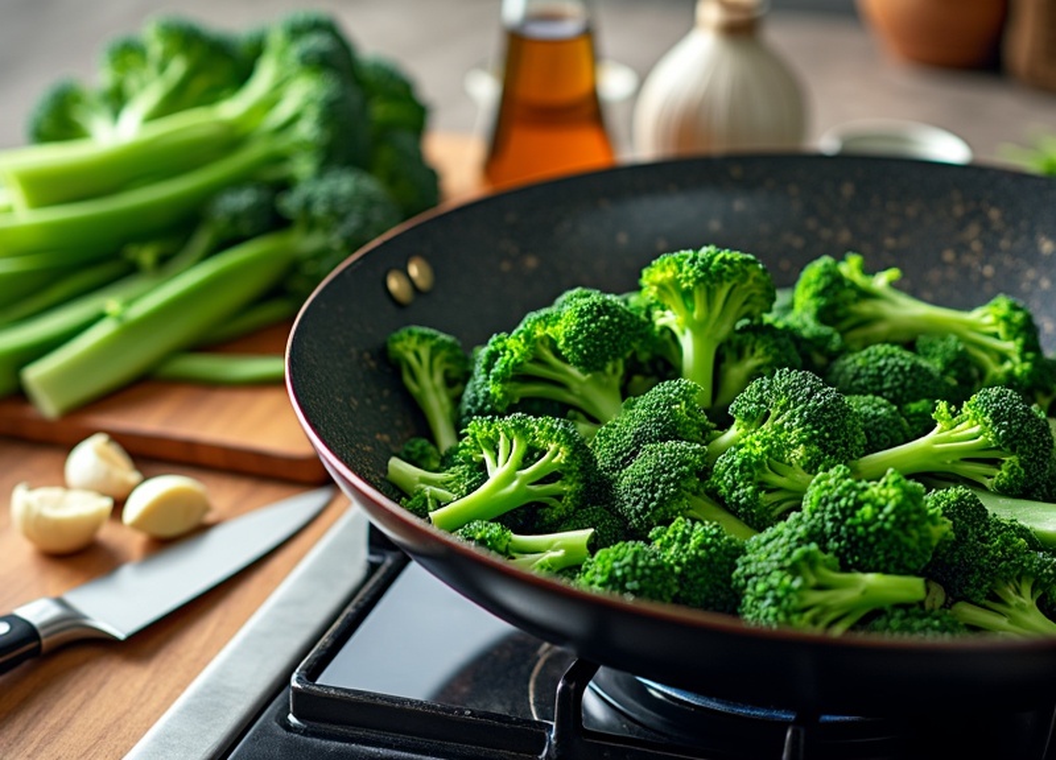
Query: Need the peeled garlic clove at column 58, row 516's length.
Result: 3.3cm
Query: Between the green broccoli head at column 811, row 583 and the peeled garlic clove at column 58, row 516, which is at greater depth?
Result: the peeled garlic clove
Query: how wide the peeled garlic clove at column 58, row 516 is?
Result: 2.3cm
Query: Quick check: width of the broccoli stem at column 160, row 322?
Result: 2.5cm
Query: How long do you think the broccoli floret at column 915, row 317 is?
Result: 8.4cm
Query: Who's farther from the camera here, the broccoli floret at column 915, row 317 or the broccoli stem at column 160, row 322?
Result: the broccoli stem
Query: how long is the green broccoli head at column 811, row 583
Result: 5.0cm
